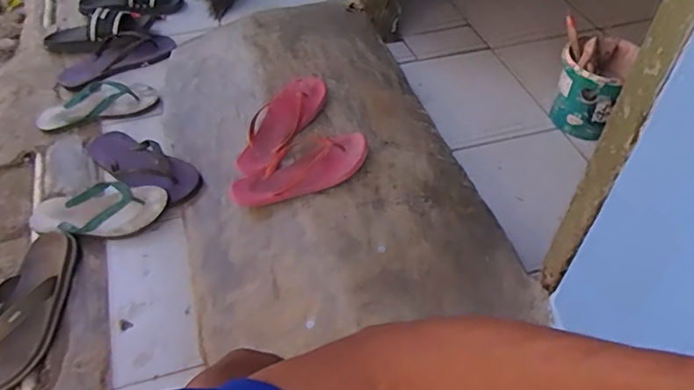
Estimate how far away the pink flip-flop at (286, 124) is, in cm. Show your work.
Edge pixels: (322, 79), (236, 167)
Actual size ≈ 23.4 cm
Size in the image = √((322 − 236)² + (167 − 79)²) = 123 px
Focal length ≈ 570 px
Depth = focal length × actual size / size in the image = 570 × 23.4 / 123 = 108.4 cm
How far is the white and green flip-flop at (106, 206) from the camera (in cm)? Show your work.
Edge pixels: (38, 204), (161, 213)
Actual size ≈ 22.7 cm
Size in the image = √((161 − 38)² + (213 − 204)²) = 123 px
Depth = focal length × actual size / size in the image = 570 × 22.7 / 123 = 105.2 cm
